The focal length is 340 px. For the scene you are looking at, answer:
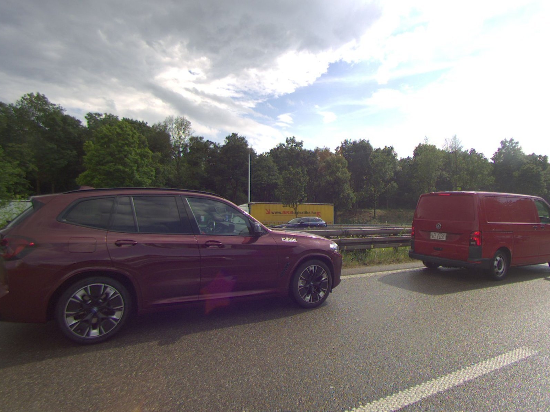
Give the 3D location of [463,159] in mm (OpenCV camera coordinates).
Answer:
(41249, -9738, 72439)

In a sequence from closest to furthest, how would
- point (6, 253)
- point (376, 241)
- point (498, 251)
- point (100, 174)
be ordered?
point (6, 253)
point (498, 251)
point (376, 241)
point (100, 174)

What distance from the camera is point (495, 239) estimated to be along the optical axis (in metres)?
7.19

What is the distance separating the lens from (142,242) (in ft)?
12.8

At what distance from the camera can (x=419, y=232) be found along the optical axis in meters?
7.93

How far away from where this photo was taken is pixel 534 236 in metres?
7.90

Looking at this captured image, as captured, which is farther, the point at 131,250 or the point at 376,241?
the point at 376,241

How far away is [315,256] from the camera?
17.4 feet

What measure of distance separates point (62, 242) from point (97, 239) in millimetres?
328

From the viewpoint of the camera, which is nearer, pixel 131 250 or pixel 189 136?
pixel 131 250

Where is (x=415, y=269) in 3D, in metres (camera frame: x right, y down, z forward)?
(3.45, 1.48, 8.13)

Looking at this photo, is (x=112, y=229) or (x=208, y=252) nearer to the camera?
(x=112, y=229)

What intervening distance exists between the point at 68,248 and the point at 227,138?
63.7 m

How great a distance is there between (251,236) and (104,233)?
1761mm

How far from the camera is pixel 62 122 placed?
58.4m

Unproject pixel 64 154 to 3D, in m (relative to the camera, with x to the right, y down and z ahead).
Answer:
(-33.81, -8.02, 56.11)

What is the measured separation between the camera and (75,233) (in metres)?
3.70

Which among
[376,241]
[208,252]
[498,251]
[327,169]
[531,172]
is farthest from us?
[531,172]

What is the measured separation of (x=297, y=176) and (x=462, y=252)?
33.9 m

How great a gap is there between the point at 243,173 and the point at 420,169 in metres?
38.6

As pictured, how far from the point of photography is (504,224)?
24.2ft

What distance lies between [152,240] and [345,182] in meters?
60.3

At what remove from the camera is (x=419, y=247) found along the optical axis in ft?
26.2
